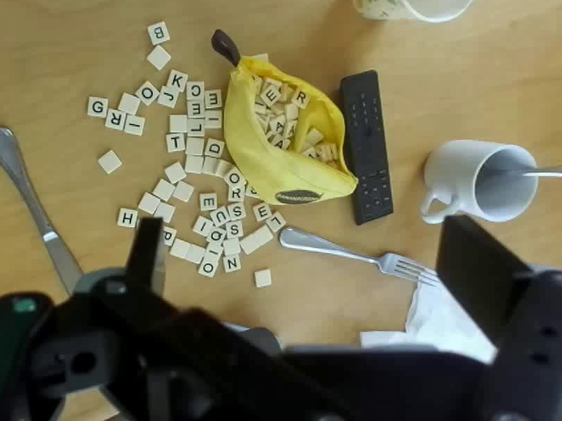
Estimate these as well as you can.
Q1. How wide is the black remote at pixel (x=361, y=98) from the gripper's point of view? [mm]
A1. My estimate is 48 mm.

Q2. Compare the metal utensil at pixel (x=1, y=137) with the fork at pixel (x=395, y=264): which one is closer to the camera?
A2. Pretty sure it's the metal utensil.

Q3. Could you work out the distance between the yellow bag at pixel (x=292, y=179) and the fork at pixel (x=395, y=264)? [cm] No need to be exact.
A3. Best guess: 20 cm.

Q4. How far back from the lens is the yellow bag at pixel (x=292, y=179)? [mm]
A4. 543 mm from the camera.

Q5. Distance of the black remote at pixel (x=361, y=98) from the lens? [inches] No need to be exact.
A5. Maybe 22 in.

